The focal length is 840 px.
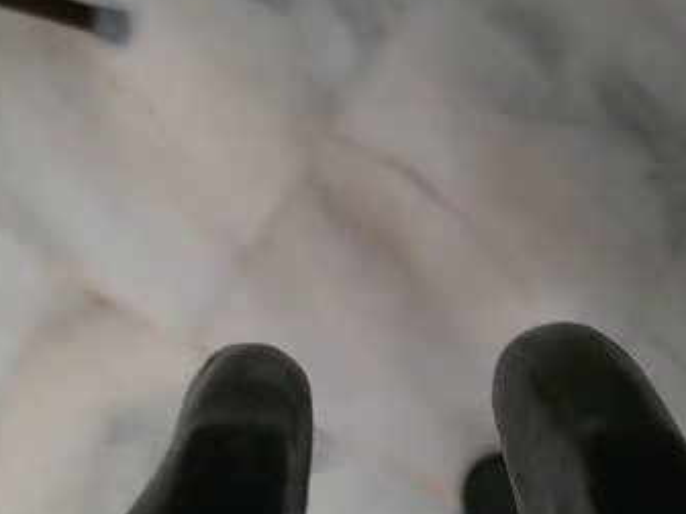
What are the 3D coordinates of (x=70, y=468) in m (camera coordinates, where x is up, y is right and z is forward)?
(-0.167, -0.214, 0.643)

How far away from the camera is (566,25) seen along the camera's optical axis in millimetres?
640

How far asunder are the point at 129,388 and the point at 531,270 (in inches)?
12.71

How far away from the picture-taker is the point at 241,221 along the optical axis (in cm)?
64.8

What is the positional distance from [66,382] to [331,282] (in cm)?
22.4

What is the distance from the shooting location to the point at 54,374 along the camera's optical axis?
651 mm

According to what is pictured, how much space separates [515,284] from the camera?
2.054 feet

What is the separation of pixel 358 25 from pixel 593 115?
7.49 inches

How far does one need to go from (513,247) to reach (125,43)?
341mm

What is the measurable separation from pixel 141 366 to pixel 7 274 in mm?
131

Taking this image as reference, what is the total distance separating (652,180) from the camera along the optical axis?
0.62m

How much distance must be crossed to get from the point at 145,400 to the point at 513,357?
22.68 inches

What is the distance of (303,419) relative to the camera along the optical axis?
0.319ft

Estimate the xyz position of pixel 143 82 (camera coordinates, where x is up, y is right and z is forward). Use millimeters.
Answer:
(134, -154, 665)

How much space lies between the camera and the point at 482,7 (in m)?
0.65

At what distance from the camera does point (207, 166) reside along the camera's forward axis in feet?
2.15

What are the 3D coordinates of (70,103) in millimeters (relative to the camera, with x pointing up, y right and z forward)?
(119, -213, 669)

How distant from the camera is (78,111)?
0.67 meters
